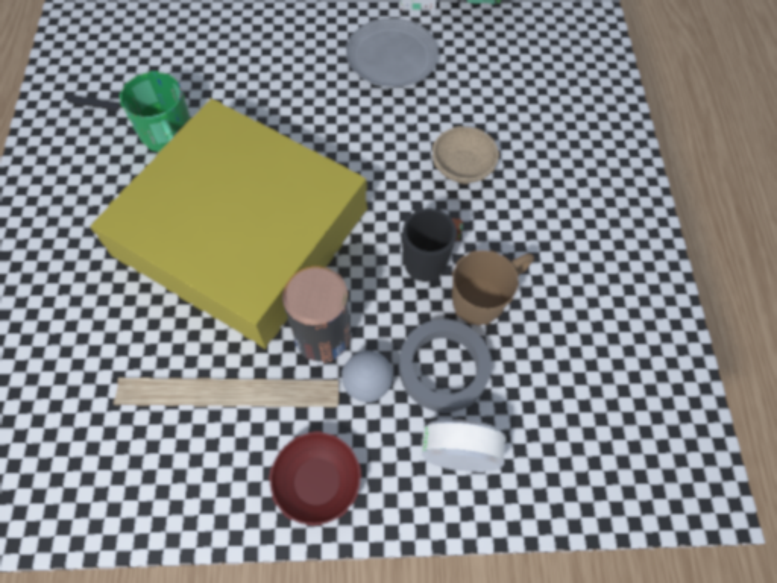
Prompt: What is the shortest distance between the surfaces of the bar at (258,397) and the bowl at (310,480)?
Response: Roughly 42 mm

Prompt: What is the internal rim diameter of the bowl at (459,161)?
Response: Roughly 82 mm

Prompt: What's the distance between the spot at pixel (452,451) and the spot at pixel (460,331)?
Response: Roughly 162 mm

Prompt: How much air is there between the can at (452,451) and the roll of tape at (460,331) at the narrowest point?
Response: Roughly 27 mm

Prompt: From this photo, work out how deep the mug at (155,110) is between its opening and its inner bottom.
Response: Roughly 67 mm

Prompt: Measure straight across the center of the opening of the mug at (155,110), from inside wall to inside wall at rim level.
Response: Roughly 75 mm

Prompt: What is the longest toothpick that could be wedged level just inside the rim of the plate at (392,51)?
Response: Roughly 134 mm

